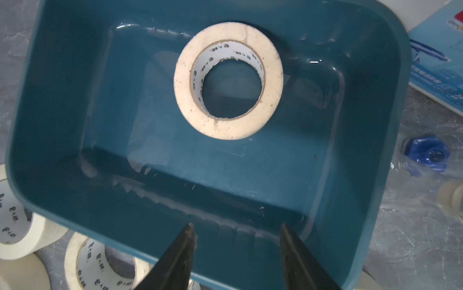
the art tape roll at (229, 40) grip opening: 11.4 centimetres
